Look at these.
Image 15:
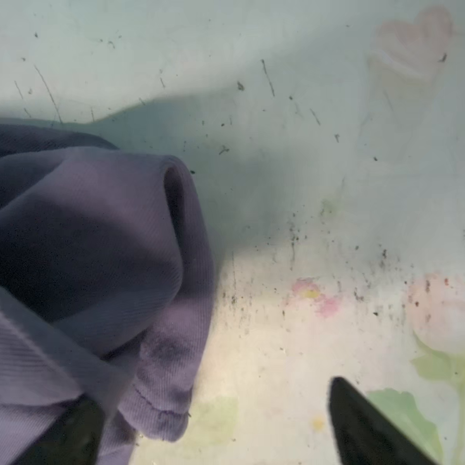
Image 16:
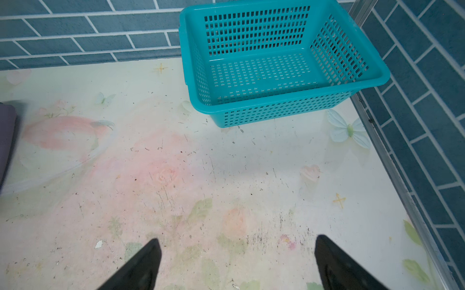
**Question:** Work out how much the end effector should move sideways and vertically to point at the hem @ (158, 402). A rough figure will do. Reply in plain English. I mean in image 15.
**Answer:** Shift it 30 mm to the left and 58 mm down.

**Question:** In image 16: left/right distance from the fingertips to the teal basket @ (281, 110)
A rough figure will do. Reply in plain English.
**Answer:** 96 mm to the right, approximately.

